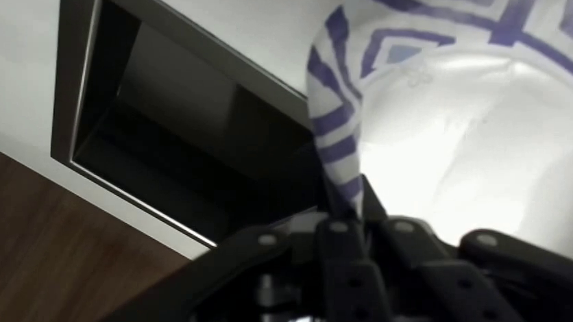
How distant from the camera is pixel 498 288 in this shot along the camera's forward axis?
0.117m

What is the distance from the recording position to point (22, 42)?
0.271 metres

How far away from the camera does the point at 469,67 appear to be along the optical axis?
0.545ft

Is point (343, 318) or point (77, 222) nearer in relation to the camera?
point (343, 318)

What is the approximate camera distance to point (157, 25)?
20.4 cm

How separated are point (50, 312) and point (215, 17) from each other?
392 mm

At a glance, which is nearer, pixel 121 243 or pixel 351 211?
pixel 351 211

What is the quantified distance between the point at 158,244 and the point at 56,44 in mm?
320

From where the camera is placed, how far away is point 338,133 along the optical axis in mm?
148

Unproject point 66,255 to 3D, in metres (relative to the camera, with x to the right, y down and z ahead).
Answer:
(-0.220, 0.095, 0.489)

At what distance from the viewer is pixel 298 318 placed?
0.130 m

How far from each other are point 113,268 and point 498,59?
1.465 feet

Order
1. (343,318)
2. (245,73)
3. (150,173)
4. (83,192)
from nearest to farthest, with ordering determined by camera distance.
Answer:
1. (343,318)
2. (245,73)
3. (150,173)
4. (83,192)

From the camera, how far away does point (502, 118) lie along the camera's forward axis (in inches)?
7.05

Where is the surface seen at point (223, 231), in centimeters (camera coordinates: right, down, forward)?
(-5.8, 6.4, 45.2)

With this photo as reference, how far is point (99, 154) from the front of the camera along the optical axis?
0.425 meters

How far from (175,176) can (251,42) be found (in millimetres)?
274

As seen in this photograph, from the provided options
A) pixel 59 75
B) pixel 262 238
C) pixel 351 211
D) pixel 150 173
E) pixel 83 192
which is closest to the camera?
pixel 262 238

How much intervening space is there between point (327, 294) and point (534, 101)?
0.116 meters

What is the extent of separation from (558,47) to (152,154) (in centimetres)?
35.6

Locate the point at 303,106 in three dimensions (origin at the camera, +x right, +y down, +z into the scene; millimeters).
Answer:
(7, -23, 215)

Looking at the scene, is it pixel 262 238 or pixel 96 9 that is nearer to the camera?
pixel 262 238

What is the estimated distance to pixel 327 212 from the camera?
147mm
